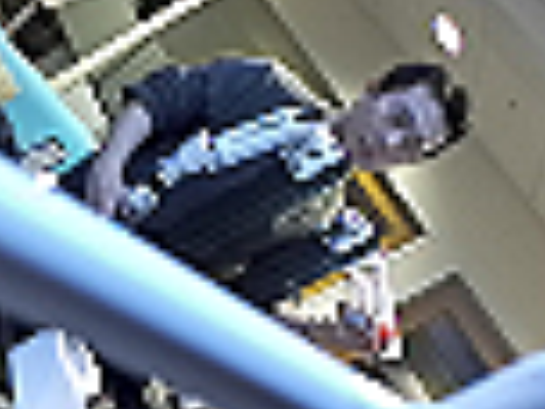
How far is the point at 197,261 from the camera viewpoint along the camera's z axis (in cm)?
139.2

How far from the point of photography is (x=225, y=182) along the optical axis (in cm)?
137.8

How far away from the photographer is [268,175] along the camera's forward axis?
138.3 centimetres

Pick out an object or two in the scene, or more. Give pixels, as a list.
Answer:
- pale hanger [53, 261]

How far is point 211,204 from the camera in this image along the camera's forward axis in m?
1.376

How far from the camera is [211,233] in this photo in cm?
138.7

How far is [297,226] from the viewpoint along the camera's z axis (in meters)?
1.438
